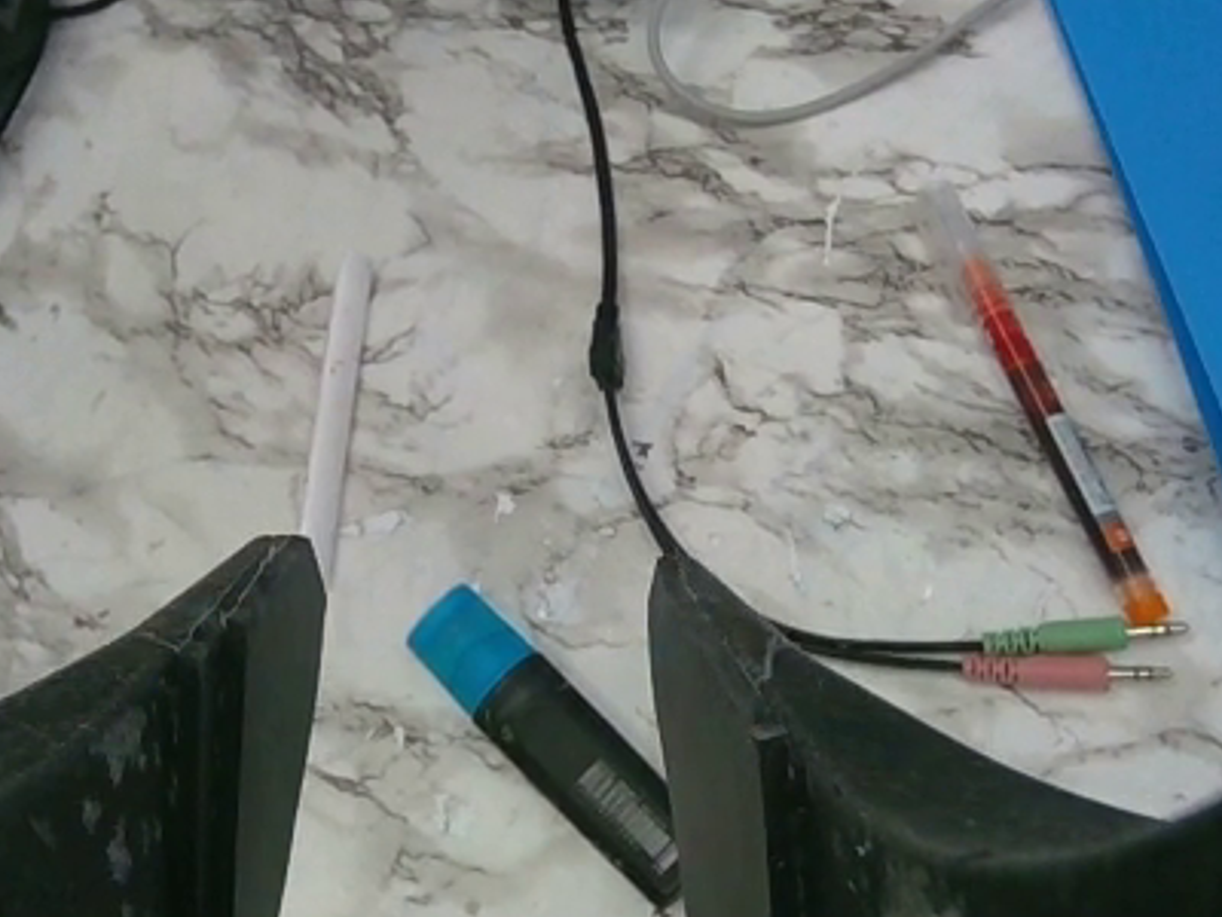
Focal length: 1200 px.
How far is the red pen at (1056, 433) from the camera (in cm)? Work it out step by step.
True size ≈ 14.3 cm
Opposite edges: (931, 191), (1155, 625)
Apparent size = √((1155 − 931)² + (625 − 191)²) = 488 px
Depth = focal length × true size / apparent size = 1200 × 14.3 / 488 = 35.2 cm
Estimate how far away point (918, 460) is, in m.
0.340
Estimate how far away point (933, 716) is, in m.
0.312
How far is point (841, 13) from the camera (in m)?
0.411
